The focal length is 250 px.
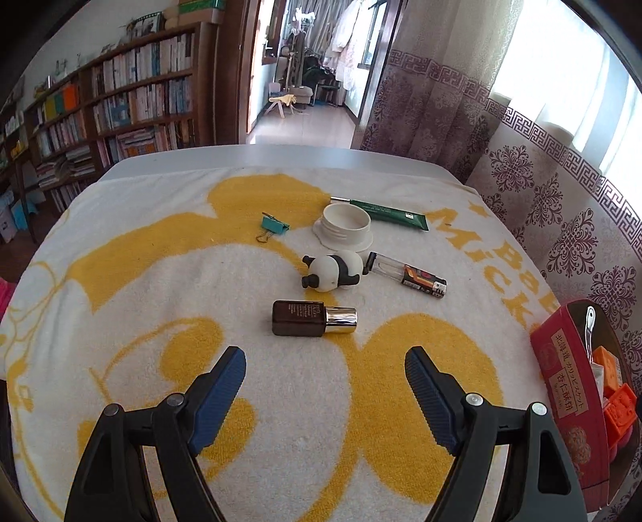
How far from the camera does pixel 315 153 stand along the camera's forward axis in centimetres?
42.4

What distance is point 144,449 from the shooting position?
0.10m

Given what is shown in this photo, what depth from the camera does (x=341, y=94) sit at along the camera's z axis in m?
3.34

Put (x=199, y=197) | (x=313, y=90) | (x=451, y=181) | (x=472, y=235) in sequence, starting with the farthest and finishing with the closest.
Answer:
(x=313, y=90) → (x=451, y=181) → (x=472, y=235) → (x=199, y=197)

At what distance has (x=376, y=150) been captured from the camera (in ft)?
1.94

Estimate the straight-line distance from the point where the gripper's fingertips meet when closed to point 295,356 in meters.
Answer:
0.04

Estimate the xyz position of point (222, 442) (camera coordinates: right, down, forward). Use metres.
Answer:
(-0.061, 0.096, 0.117)

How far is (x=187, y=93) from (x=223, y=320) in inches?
52.01

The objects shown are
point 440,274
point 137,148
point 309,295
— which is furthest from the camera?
point 137,148

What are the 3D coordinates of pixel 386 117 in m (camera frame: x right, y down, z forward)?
(0.158, -0.423, 0.516)

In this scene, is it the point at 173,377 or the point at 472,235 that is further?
the point at 472,235

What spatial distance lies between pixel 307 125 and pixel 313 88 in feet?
4.29

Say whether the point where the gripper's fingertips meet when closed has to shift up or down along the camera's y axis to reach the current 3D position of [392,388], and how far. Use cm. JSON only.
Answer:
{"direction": "down", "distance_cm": 3.9}

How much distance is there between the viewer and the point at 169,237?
0.22 m

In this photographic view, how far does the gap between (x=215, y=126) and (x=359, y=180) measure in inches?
50.38

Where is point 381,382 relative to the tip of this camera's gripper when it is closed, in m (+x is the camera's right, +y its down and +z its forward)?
(0.040, 0.035, 0.029)

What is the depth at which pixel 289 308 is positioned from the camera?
167 mm

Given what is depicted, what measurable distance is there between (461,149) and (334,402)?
653 millimetres

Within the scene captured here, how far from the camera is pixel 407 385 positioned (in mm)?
160

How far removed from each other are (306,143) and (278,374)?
8.352 feet

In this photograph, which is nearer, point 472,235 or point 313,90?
point 472,235

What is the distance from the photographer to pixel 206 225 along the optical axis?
0.24 m

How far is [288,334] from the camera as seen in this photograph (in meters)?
0.17

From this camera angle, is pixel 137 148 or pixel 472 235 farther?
pixel 137 148

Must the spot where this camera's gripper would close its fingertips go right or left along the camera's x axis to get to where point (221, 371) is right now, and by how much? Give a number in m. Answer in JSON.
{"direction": "left", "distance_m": 0.041}

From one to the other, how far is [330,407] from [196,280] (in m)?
0.15

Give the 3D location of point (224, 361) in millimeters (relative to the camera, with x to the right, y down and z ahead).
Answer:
(-43, 34, 97)
